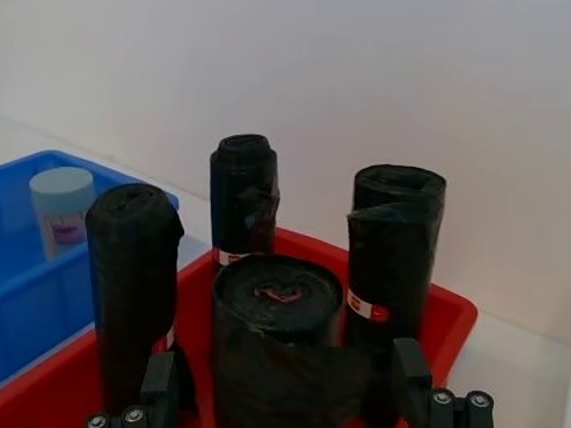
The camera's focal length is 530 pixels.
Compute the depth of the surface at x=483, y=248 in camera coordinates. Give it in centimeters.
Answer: around 42.3 centimetres
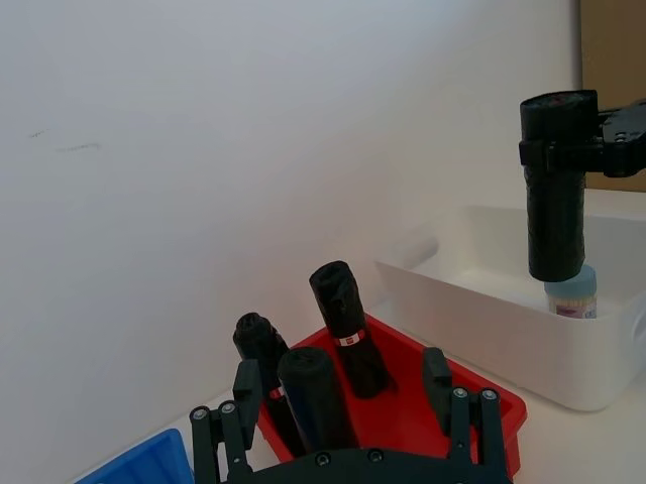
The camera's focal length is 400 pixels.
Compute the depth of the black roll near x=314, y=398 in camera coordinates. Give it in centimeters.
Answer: around 27.5 centimetres
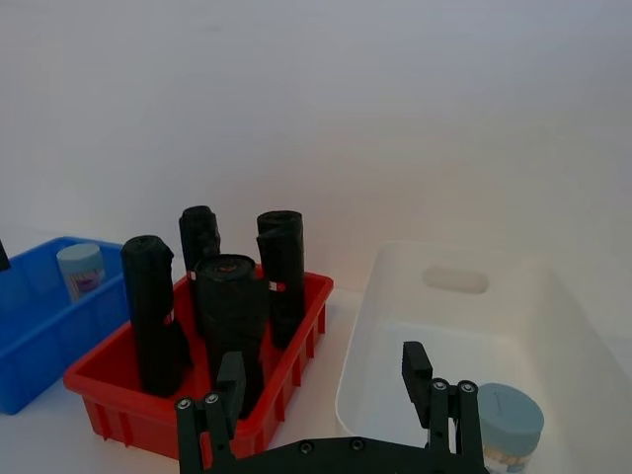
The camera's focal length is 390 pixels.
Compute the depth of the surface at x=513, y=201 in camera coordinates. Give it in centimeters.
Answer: around 46.4 centimetres
